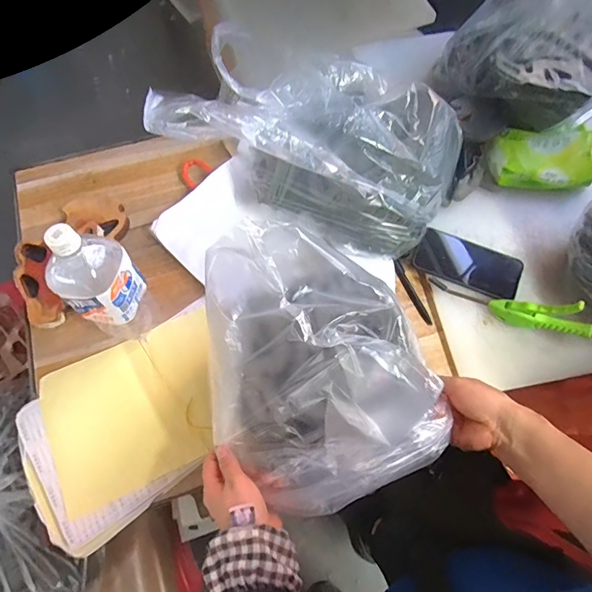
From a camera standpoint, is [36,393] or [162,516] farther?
[162,516]

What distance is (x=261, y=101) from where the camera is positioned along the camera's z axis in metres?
0.521

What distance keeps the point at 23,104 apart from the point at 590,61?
174.5 cm

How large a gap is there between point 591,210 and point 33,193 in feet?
2.831

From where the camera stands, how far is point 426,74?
74.1cm

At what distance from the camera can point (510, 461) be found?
0.421 m

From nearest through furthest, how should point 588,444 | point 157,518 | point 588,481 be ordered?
1. point 588,481
2. point 588,444
3. point 157,518

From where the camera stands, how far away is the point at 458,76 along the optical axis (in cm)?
66.1

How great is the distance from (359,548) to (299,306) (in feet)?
3.210

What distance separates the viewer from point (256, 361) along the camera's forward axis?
1.537 feet

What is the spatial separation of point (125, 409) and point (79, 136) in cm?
147.1

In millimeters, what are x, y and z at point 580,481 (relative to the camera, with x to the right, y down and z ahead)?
(252, 165, 370)

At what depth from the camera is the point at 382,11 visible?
1232 mm

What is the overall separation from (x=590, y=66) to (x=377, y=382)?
57.3 centimetres

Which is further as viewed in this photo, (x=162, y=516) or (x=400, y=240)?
(x=162, y=516)

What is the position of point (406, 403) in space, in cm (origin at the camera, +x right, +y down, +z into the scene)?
(11.3, 11.0, 42.7)

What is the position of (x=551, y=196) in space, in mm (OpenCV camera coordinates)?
(417, -163, 680)

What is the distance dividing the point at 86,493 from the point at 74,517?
2.9 cm

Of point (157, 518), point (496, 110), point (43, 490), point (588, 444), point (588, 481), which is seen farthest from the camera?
point (157, 518)

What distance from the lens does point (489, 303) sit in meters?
0.611

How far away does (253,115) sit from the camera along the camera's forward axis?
52.2cm

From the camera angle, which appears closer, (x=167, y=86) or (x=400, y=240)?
(x=400, y=240)

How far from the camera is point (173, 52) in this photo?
1.716 meters
